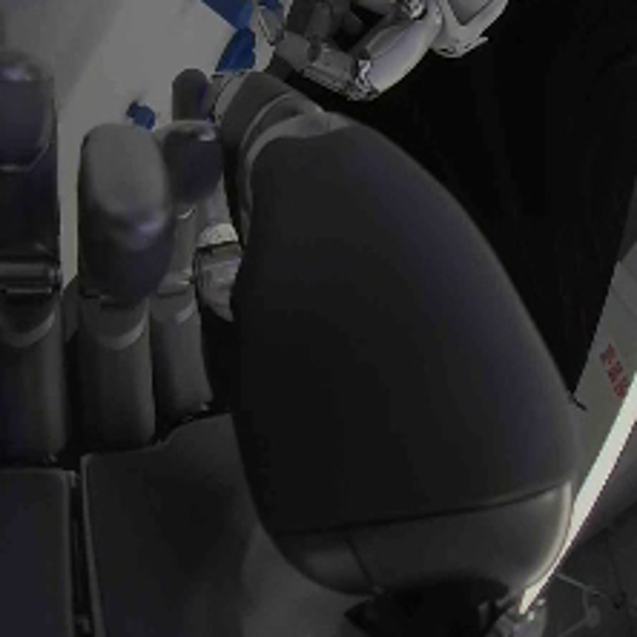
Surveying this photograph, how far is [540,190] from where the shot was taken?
0.92 m

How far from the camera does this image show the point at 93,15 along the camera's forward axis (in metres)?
0.12

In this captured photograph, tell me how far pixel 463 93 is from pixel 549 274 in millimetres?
481

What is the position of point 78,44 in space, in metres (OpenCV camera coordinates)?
(-0.097, -0.084, 0.118)

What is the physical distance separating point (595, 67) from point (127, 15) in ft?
4.02

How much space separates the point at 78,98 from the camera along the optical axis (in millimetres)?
139

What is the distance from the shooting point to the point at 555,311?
103.0cm

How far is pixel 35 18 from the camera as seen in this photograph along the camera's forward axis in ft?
0.30

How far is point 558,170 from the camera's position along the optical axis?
0.92m

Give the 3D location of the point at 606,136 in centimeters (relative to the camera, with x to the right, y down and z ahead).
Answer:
(86.7, -36.2, 91.8)

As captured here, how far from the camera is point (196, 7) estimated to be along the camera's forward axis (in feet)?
0.61

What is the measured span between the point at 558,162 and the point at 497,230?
0.24m

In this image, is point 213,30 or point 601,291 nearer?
point 213,30

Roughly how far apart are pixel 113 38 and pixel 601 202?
1.26 m

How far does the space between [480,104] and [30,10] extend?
0.96 m

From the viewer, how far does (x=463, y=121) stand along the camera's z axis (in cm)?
84.3

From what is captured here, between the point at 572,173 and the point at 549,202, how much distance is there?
0.347ft

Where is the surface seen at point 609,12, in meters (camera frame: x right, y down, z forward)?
(0.901, -0.639, 0.811)

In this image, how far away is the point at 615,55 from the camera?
2.797ft

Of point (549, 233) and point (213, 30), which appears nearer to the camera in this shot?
point (213, 30)
